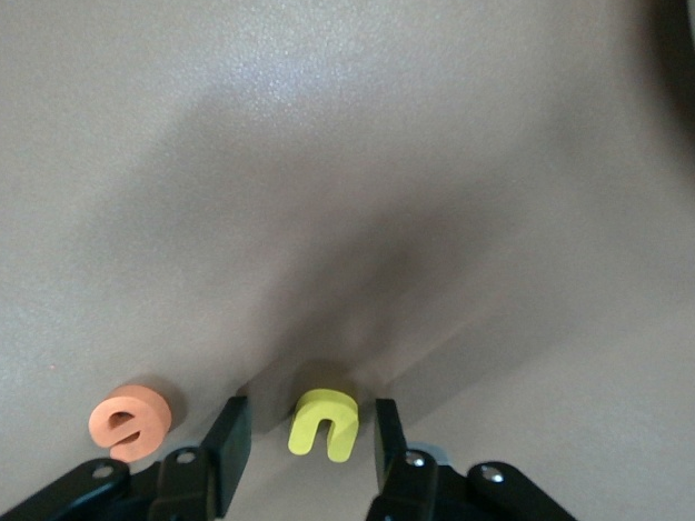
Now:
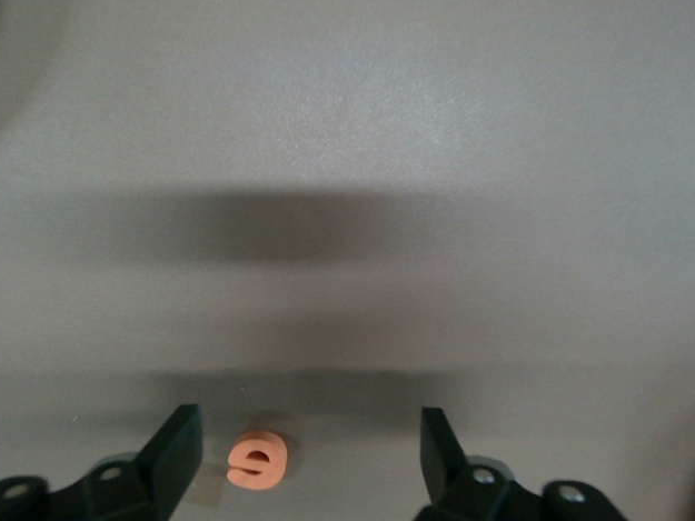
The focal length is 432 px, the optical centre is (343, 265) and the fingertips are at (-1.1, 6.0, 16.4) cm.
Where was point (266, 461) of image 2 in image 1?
[138, 422]
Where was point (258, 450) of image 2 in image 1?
[124, 411]
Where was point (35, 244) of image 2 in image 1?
out of view
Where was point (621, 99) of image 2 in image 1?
out of view
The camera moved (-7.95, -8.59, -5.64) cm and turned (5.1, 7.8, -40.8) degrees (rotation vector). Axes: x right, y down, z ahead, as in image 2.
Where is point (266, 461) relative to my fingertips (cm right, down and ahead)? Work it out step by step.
Match in image 1: (138, 422)
Lens distortion: small
Corrected for the turn = (138, 422) rotated by (-5.1, -7.8, 40.8) degrees = (-16, 264)
Disparity in x = -16 - 266 = -282 px
Pixels from centre = -16 - 343 = -359 px
Depth = (focal length * move right - pixels from centre * move ahead) / disparity = (432 * (-7.95) - (-359) * (-5.64)) / (-282) = (-3434.4 - 2024.76) / (-282) = -5459.16 / (-282) = 19.4 cm
Right of the camera: about -3.5 cm
Down from the camera: about 8.9 cm
Offset = (right, down, depth) - fingertips = (-3.5, 8.9, 19.4) - (-1.1, 6.0, 16.4) = (-2.4, 2.9, 3.0) cm
Would closing now pinch that exact spot? no
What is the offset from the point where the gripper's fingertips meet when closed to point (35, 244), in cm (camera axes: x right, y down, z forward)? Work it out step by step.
Match in image 1: out of view, so can't triangulate
Depth: about 17.4 cm
Right of the camera: about -12.6 cm
Down from the camera: about -0.8 cm
Offset = (right, down, depth) - fingertips = (-12.6, -0.8, 17.4) - (-1.1, 6.0, 16.4) = (-11.5, -6.8, 1.0) cm
Would closing now pinch that exact spot? no
